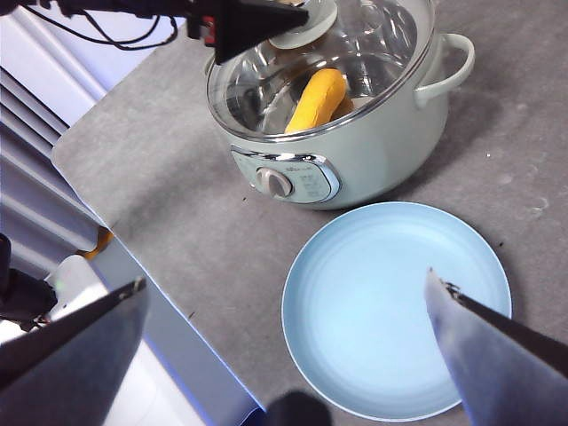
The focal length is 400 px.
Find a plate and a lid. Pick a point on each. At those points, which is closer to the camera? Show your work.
Plate: pixel (359, 335), depth ≈ 36.8 cm
Lid: pixel (375, 40), depth ≈ 46.3 cm
Comparison: 36.8 < 46.3
Closer to the camera: plate
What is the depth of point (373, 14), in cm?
44.8
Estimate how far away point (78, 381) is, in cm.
9.2
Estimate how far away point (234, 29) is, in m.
0.36
